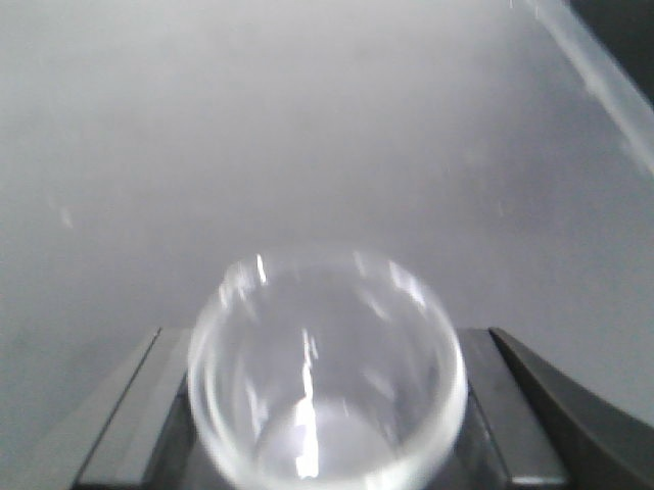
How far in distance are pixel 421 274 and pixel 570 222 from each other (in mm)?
63

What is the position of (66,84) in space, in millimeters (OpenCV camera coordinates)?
(-138, -76, 273)

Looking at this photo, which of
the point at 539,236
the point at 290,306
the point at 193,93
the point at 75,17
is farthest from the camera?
the point at 75,17

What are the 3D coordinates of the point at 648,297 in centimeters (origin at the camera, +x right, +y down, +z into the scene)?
(10.4, 2.3, 16.4)

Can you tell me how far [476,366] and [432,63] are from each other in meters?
0.22

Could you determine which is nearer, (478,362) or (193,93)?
(478,362)

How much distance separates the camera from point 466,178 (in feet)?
0.69

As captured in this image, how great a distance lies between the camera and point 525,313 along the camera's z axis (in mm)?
161

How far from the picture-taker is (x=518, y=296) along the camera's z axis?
0.17m

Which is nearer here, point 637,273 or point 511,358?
point 511,358

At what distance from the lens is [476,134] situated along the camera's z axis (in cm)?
23.1

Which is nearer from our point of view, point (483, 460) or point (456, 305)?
point (483, 460)

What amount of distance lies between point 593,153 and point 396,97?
3.68 inches

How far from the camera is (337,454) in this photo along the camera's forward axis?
0.14 m

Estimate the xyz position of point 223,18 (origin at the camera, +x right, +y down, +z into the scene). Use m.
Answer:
(-0.066, -0.133, 0.327)

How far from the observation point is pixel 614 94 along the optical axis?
250mm

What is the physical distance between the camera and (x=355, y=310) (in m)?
0.12

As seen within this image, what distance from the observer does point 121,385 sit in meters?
0.09

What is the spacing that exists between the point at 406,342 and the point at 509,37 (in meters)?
0.25

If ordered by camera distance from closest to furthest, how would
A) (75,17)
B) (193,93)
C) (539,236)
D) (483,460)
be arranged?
(483,460)
(539,236)
(193,93)
(75,17)

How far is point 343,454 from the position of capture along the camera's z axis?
0.451 ft

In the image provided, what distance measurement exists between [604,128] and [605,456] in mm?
200

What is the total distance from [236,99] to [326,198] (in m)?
0.09
